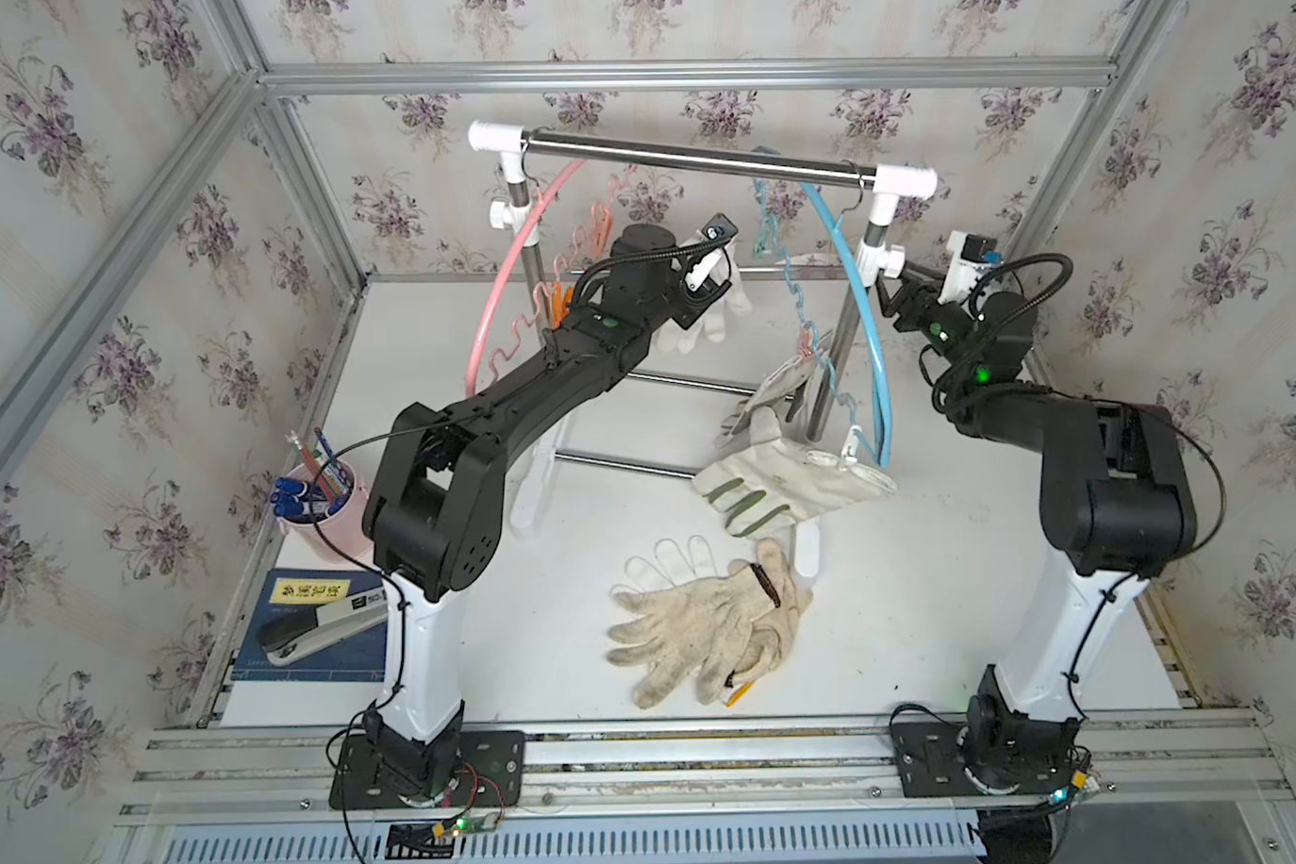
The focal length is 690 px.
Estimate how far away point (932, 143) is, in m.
1.094
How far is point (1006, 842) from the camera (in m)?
0.725
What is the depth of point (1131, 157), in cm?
98.5
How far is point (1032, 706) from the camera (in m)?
0.637
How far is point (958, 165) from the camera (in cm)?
112.8
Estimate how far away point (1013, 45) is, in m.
0.972
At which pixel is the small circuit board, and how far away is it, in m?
(437, 842), 0.732 m
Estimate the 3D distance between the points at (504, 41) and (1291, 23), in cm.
92.8
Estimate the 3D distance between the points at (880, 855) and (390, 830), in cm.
50.6
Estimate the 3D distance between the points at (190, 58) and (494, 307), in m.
0.547
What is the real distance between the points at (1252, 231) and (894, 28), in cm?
50.0
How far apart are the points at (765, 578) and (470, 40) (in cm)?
82.2
